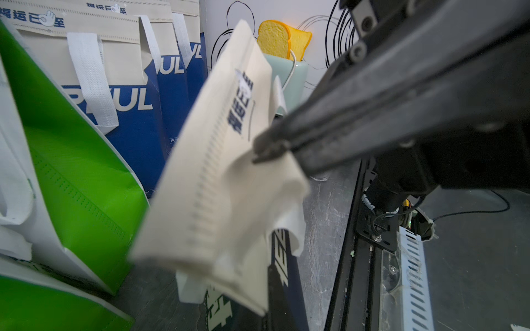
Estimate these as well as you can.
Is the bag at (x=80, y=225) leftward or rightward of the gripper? Left
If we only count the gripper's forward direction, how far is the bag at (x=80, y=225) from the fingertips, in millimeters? ~71mm
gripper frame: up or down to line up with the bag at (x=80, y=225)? Down
